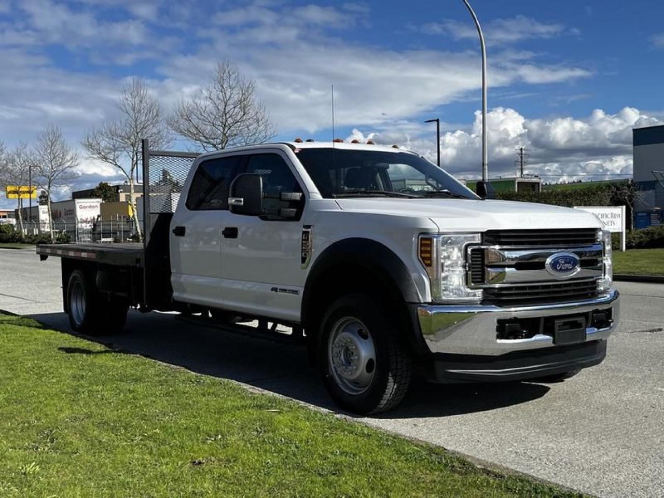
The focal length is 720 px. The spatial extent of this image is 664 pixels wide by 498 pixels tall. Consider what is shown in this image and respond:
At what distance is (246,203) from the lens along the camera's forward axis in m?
6.12

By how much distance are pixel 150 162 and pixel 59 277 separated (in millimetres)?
12652

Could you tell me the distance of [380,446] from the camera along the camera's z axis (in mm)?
4340

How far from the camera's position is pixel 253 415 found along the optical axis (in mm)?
4977

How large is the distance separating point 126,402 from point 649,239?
2455 cm

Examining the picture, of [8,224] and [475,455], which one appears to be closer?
[475,455]

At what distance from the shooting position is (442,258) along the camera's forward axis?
488 cm

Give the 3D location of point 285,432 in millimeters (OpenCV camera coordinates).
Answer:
(-300, 1176, 4578)

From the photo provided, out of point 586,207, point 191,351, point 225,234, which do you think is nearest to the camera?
point 225,234

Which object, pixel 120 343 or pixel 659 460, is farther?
pixel 120 343

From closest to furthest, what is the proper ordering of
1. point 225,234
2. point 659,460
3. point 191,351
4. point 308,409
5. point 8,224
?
point 659,460, point 308,409, point 225,234, point 191,351, point 8,224

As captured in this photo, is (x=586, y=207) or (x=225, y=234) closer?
(x=225, y=234)

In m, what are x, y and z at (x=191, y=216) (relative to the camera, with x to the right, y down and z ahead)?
(-1.45, -0.34, 7.42)

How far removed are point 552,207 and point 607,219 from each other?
1956 cm

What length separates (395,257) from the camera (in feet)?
16.6

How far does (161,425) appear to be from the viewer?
4750 mm

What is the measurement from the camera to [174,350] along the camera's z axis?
27.3 ft

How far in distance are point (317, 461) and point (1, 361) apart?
4.31m

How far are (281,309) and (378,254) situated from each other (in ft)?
4.69

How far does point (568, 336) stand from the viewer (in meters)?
5.14

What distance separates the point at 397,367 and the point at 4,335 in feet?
18.4

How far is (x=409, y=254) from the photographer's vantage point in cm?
500

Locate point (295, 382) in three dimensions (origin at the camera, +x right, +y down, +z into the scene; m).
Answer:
(-0.33, 1.22, 6.56)
